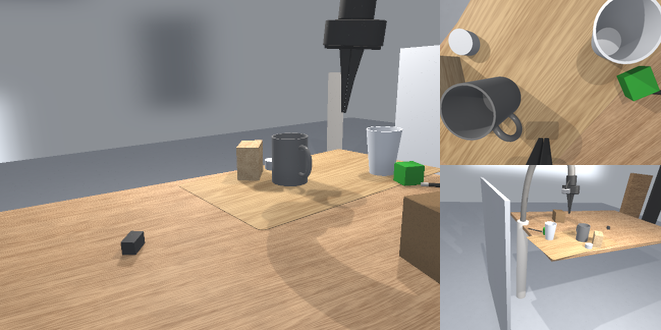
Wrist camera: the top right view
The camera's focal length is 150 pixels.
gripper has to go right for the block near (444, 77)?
no
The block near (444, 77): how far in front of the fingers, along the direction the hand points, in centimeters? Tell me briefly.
Looking down the gripper's axis, the fingertips are behind the block near (444, 77) by 12.2 centimeters.
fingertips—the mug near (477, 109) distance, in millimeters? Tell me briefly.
From the end effector fingertips to the mug near (477, 109) it is 185 millimeters.
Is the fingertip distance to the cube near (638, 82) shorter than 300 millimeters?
yes
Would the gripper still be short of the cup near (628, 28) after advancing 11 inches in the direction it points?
no
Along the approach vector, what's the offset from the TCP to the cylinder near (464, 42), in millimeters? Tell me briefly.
The axial distance from the jaws to the cylinder near (464, 42) is 146 millimeters.
